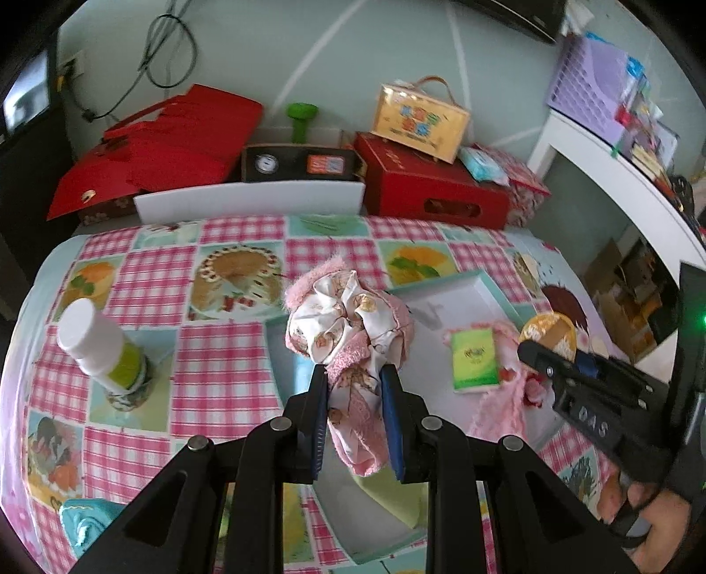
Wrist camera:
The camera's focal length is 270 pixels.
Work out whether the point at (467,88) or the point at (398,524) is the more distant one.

the point at (467,88)

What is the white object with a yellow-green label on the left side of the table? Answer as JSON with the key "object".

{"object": "bottle"}

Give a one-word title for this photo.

Gripping

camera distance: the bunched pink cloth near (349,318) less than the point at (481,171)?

yes

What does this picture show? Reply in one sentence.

A black gripper holds a bunched pink and white patterned cloth above a tray on a table with a checked covering, while a second black gripper reaches in from the right and boxes and red bags sit along the wall.

